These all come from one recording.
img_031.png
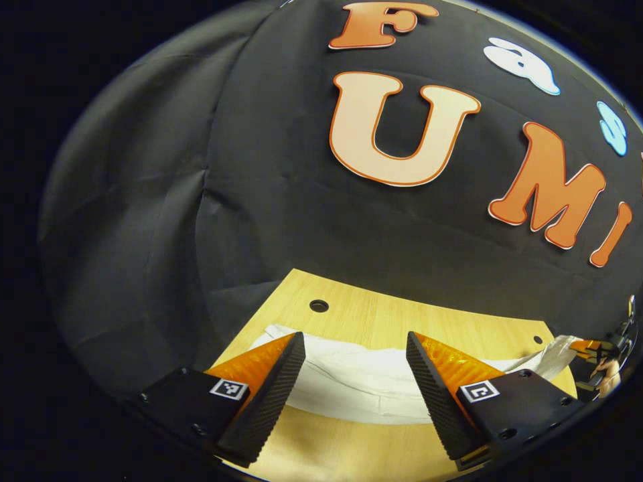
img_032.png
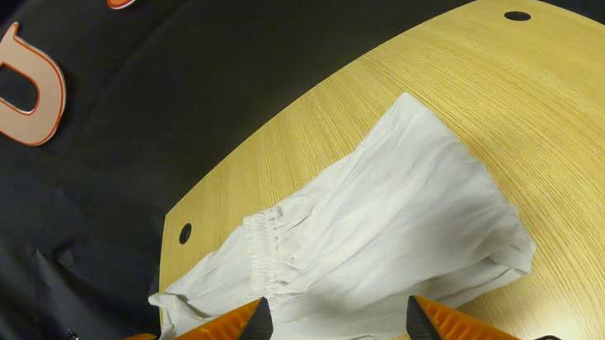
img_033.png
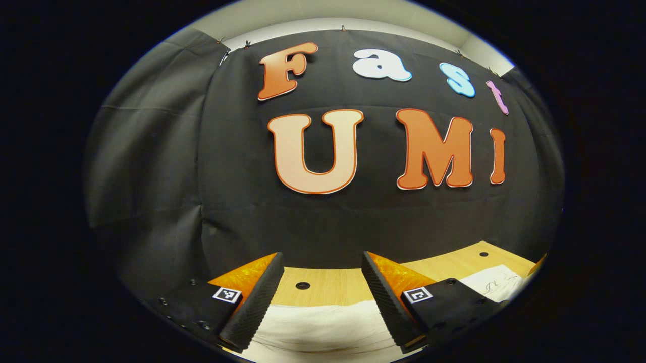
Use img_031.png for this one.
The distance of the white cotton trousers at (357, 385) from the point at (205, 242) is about 0.590 metres.
